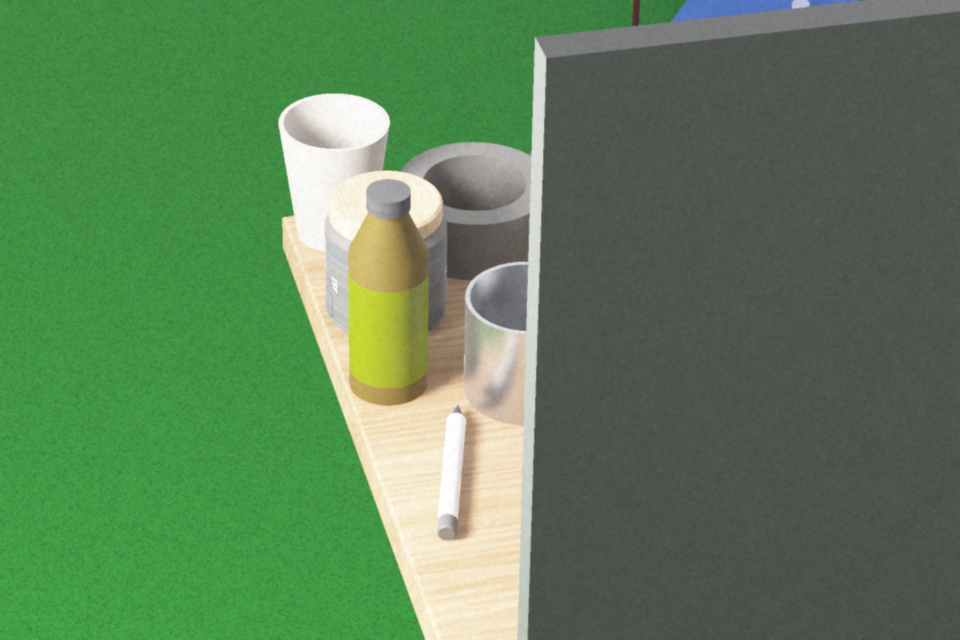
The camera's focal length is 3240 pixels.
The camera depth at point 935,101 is 1.6 m.
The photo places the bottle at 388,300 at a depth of 2.2 m.
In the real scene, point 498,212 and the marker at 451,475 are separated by 0.3 m, point to point.
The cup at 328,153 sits 2.3 m from the camera.
